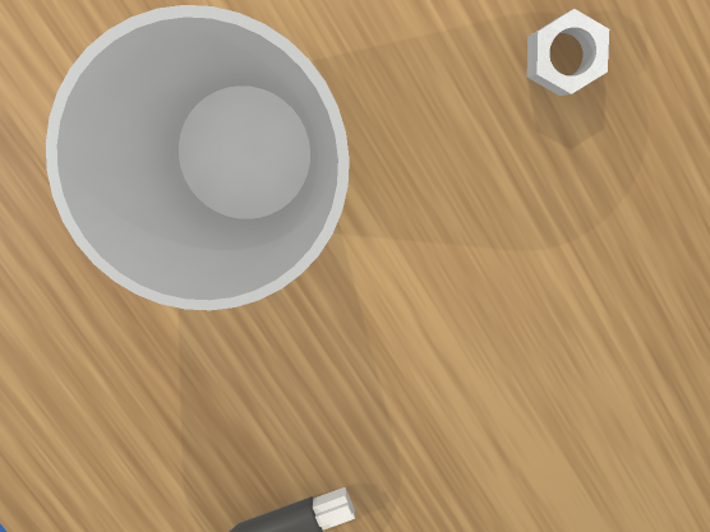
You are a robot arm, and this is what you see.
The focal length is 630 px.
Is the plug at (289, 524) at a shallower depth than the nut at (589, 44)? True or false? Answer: False.
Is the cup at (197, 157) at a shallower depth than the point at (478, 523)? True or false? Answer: True.
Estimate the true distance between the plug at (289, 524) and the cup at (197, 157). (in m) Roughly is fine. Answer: 0.16 m.
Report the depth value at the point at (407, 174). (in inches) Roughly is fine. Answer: 10 in.
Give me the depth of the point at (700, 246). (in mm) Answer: 255 mm.
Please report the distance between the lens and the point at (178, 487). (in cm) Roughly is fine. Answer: 28 cm.
